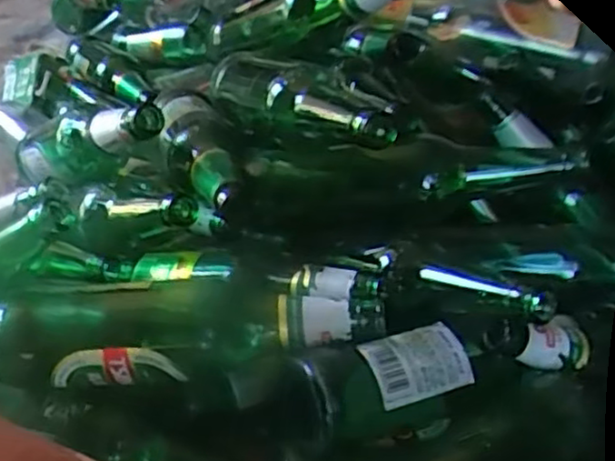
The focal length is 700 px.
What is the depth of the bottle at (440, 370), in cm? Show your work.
Edges: (301, 404), (587, 338)
True size ~ 19.8 cm
Size in the image = sqrt((587 - 301)**2 + (404 - 338)**2) = 294 px
Depth = focal length * true size / size in the image = 700 * 19.8 / 294 = 47.1 cm
